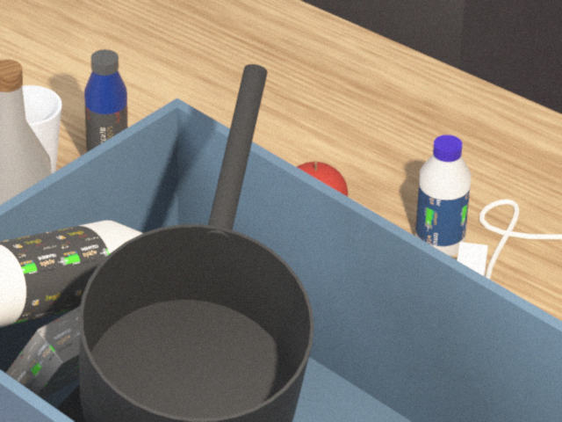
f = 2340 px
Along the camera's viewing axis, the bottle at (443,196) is 2.44 m out.
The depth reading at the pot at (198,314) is 2.12 m.
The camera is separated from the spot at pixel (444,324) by 2.18 m.
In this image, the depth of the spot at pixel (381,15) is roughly 3.35 m.
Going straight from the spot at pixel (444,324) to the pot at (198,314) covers 0.24 m.
